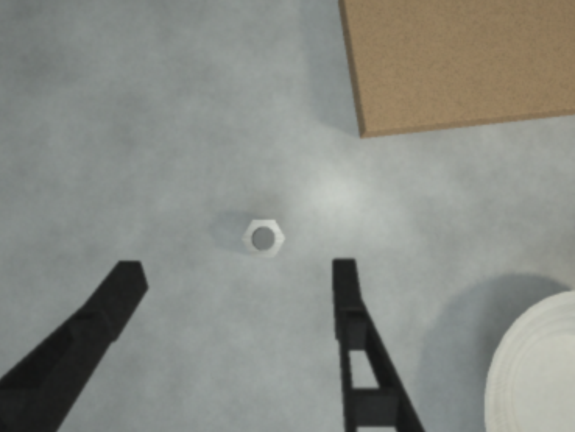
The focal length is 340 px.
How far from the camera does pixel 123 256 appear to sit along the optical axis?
0.25 meters

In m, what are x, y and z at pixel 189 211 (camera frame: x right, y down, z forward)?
(-0.070, -0.005, 0.254)

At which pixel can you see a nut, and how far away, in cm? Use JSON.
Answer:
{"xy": [250, 234], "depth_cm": 23.9}

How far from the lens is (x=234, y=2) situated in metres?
0.27

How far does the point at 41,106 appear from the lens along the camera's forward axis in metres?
0.26

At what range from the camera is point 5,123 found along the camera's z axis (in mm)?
258

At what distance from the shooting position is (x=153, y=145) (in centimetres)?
25.7

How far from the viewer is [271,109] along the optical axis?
0.849 ft

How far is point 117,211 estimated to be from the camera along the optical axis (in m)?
0.25

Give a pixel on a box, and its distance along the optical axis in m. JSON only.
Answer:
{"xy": [490, 50], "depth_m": 0.241}

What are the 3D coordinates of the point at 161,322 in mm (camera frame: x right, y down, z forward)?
(-85, 70, 249)

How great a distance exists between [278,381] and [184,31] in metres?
0.27

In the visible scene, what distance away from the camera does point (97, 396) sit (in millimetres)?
246

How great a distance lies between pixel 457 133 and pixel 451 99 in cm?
3.2

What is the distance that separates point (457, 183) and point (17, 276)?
12.56 inches
